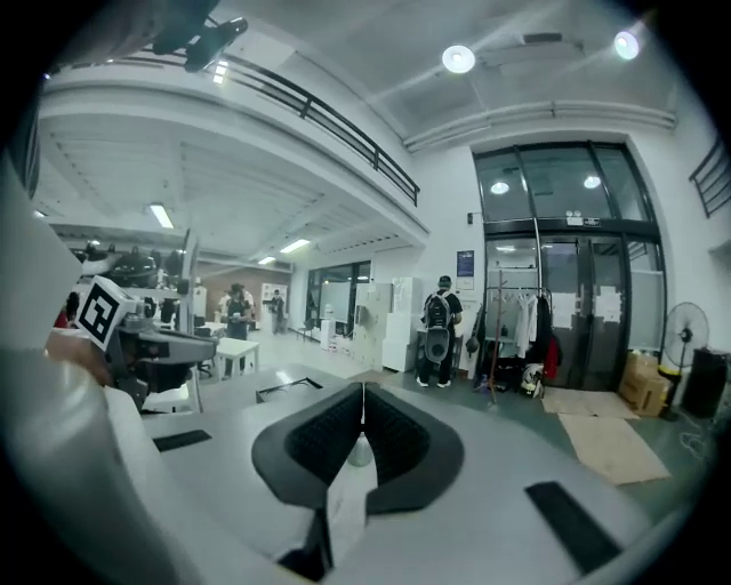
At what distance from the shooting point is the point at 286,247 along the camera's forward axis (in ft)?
11.462

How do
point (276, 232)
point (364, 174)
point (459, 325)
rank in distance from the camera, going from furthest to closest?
point (276, 232)
point (459, 325)
point (364, 174)

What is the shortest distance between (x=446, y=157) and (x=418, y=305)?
3.241 m

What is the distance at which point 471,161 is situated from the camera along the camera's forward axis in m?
2.518

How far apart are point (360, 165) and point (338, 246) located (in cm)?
285.9

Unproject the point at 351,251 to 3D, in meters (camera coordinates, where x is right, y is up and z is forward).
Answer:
(-0.366, 1.279, 4.537)

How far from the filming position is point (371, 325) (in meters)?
3.429

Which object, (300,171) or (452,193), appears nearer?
(300,171)

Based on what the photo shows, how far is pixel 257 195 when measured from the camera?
2060 millimetres

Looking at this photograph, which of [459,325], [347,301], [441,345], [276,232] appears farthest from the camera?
[347,301]

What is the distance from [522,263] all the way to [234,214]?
5.027 meters

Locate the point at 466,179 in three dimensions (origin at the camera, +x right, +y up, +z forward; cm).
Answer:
(193.2, 227.3, 261.4)

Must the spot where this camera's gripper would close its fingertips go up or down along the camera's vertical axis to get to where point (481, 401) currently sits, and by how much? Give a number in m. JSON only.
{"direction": "down", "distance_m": 1.253}

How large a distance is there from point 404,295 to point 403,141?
3.479m

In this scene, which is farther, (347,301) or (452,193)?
(347,301)

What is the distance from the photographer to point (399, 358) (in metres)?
2.898

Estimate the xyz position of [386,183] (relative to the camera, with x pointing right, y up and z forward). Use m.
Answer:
(0.289, 1.539, 2.025)

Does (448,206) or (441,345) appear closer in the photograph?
(441,345)

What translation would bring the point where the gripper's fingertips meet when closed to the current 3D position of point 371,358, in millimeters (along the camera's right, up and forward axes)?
(148, -1134, 3277)

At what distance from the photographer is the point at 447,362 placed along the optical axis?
7.426 ft

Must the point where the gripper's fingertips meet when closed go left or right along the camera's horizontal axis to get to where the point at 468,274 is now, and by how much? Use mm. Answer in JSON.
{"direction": "right", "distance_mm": 1746}

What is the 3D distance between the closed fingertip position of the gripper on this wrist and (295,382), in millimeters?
734

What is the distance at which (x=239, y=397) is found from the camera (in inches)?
22.41

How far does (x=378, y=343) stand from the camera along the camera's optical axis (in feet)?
10.785

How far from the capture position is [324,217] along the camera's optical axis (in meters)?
2.851

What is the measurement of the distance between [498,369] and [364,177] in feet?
10.622

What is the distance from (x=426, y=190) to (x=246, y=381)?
4.123m
